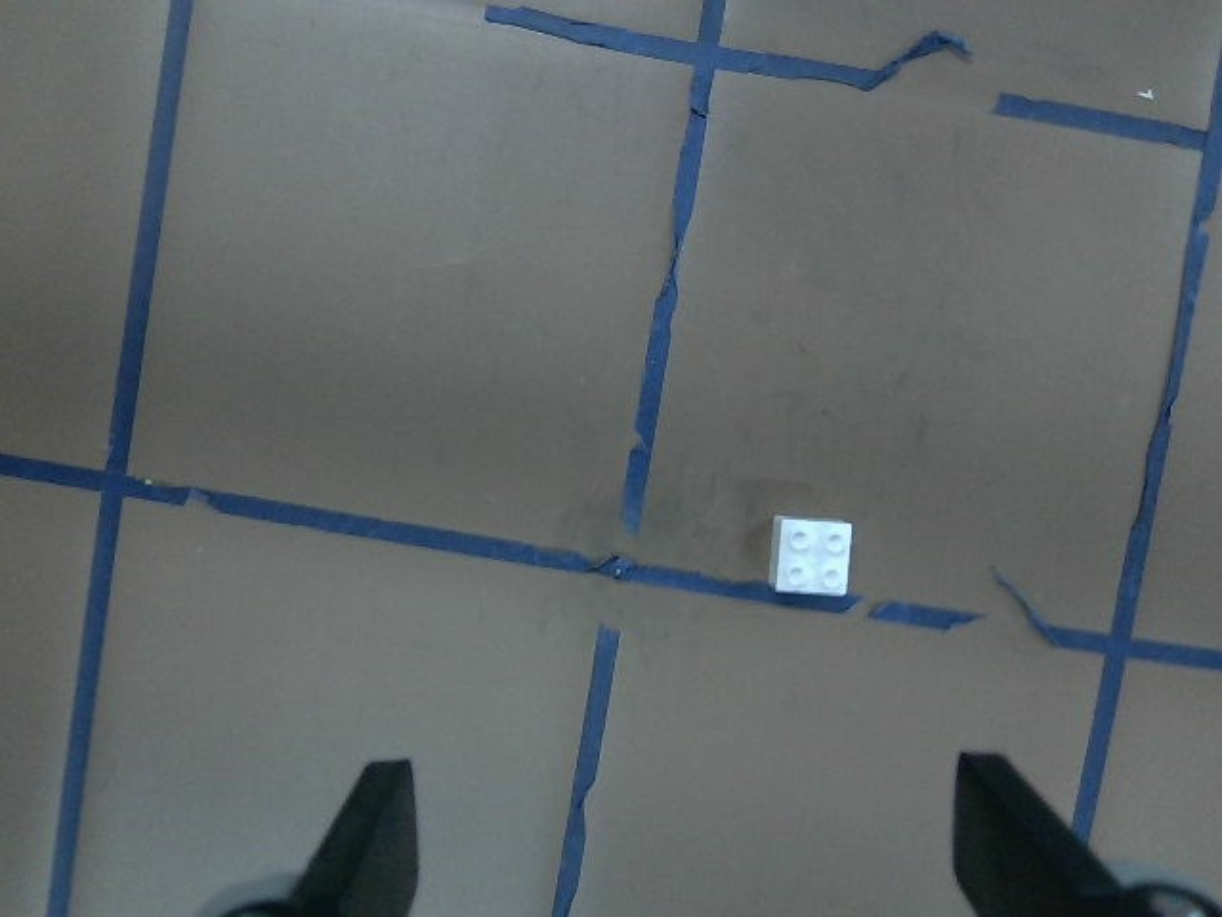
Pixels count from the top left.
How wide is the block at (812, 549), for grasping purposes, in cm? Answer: 3.4
